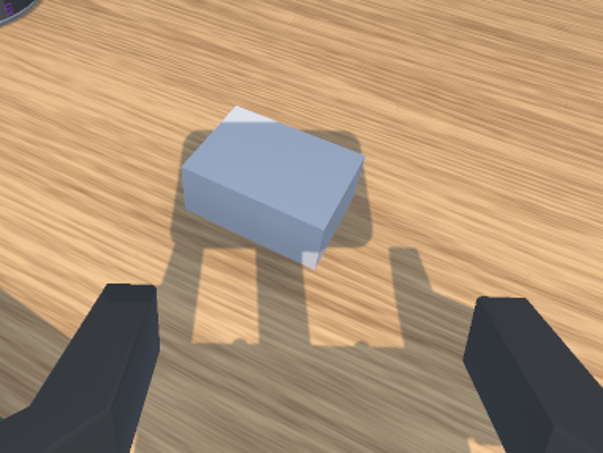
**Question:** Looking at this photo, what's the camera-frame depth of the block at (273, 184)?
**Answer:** Roughly 16.1 centimetres

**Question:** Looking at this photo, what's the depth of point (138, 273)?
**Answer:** Roughly 16.1 centimetres

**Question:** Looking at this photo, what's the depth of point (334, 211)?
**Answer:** Roughly 15.8 centimetres

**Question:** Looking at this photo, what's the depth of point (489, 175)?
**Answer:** Roughly 20.6 centimetres

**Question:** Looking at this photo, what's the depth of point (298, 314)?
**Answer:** Roughly 16.0 centimetres

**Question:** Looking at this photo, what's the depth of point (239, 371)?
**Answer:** Roughly 14.7 centimetres

